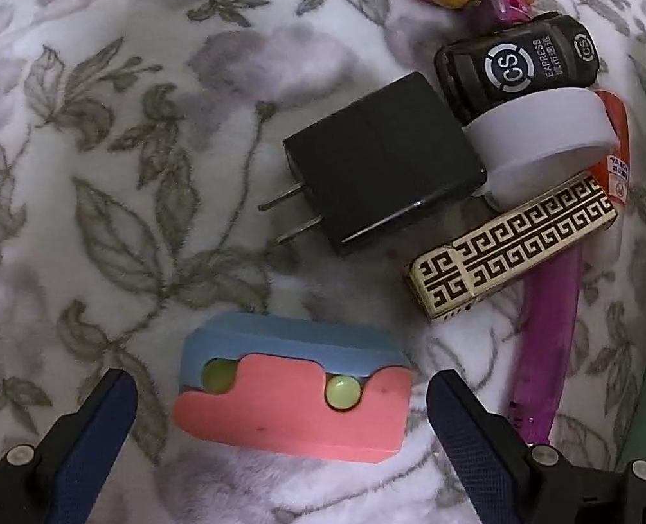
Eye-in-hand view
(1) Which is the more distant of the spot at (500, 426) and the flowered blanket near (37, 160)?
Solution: The flowered blanket near (37, 160).
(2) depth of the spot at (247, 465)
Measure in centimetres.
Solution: ~12.4 cm.
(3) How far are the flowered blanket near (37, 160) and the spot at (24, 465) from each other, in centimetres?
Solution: ~13.6 cm.
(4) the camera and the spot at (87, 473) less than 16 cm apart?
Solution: Yep.
